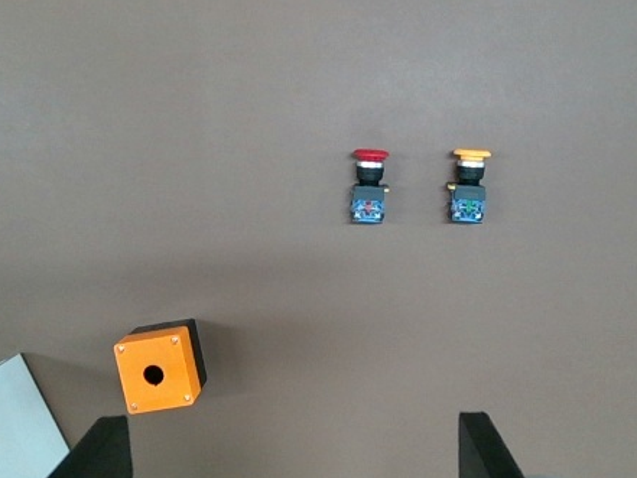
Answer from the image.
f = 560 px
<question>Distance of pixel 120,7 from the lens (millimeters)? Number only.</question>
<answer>597</answer>
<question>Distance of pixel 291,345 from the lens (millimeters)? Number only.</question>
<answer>647</answer>
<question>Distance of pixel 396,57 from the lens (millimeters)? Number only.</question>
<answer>590</answer>
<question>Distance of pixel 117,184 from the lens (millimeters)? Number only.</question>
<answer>628</answer>
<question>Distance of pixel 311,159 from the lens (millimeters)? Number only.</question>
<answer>612</answer>
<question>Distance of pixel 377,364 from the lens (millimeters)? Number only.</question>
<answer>646</answer>
